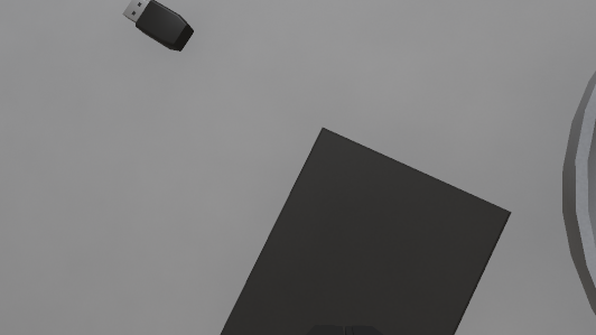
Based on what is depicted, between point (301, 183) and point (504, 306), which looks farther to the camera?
point (504, 306)

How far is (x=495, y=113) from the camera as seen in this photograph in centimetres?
17.2

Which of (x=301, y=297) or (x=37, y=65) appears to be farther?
(x=37, y=65)

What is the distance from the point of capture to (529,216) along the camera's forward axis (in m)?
0.164

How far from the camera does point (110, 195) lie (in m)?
0.201

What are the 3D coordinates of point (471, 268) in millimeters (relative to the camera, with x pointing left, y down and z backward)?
(-47, 27, -109)

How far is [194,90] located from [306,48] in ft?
0.193

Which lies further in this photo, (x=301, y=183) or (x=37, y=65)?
(x=37, y=65)

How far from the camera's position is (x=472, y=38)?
0.583ft

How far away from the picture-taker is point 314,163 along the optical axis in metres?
0.122

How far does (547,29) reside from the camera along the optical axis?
0.565 feet

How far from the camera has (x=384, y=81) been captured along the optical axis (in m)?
0.183

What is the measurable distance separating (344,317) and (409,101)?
10.3cm

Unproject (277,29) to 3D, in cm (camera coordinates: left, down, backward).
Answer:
(1.0, -6.7, -19.6)

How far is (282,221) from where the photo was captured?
12.1 centimetres

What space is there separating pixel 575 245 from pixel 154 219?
0.553 ft

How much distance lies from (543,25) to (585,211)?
10.0cm
